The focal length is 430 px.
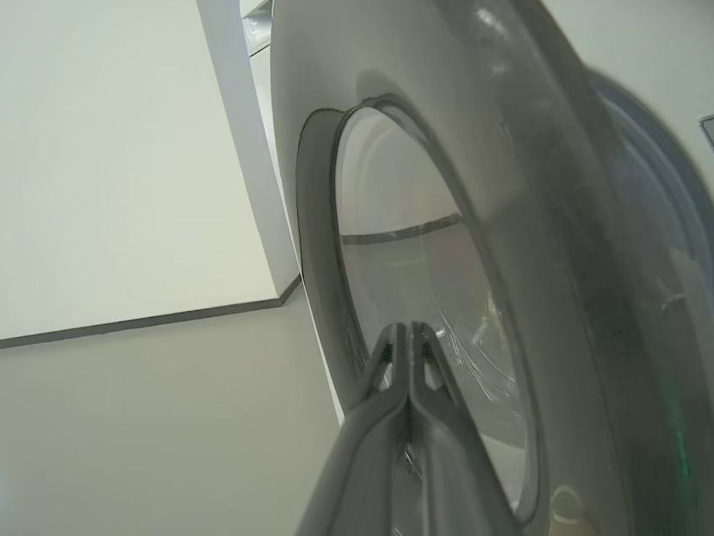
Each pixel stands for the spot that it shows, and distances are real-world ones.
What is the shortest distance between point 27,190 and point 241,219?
2.119 feet

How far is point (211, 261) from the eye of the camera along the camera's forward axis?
1465 mm

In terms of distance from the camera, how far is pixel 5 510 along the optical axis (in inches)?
32.32

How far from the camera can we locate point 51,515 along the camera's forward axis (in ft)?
2.590

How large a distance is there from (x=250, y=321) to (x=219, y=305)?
4.98 inches

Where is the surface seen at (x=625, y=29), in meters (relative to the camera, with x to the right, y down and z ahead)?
(0.141, -0.125, 0.204)

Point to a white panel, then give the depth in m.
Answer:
[58, 128], 1.307 m

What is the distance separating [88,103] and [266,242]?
0.658 meters

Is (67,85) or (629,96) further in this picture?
(67,85)

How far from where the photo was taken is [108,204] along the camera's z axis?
1.385 meters

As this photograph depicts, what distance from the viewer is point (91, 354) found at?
4.849 feet

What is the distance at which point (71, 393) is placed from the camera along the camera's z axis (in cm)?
123.1

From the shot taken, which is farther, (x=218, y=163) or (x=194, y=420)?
(x=218, y=163)

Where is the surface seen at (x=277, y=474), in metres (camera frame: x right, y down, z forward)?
(-0.144, 0.386, 0.798)

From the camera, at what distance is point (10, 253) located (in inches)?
55.45

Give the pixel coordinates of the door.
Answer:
(531, 215)

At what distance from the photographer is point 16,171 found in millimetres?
1335

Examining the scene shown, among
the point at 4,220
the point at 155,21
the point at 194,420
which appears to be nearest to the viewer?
the point at 194,420

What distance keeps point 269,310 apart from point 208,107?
702 mm
